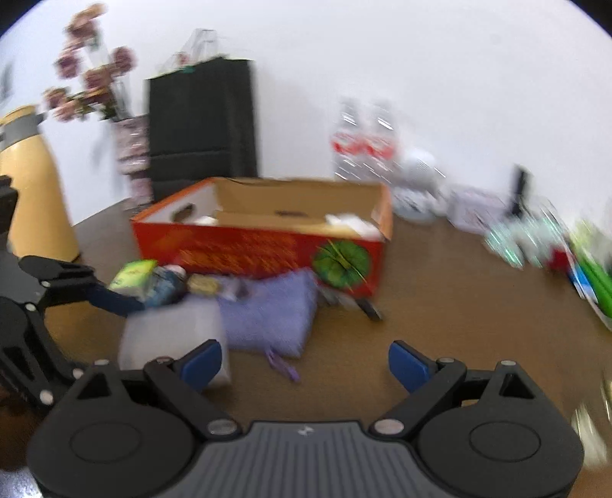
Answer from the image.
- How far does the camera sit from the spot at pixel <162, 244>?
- 33.4 centimeters
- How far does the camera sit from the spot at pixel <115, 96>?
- 47.2 centimeters
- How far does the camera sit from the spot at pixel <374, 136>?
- 46.5 centimeters
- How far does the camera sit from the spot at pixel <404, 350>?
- 12.2 centimeters
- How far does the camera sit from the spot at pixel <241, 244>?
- 30.0 centimeters
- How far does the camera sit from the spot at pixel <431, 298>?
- 29.5 centimeters
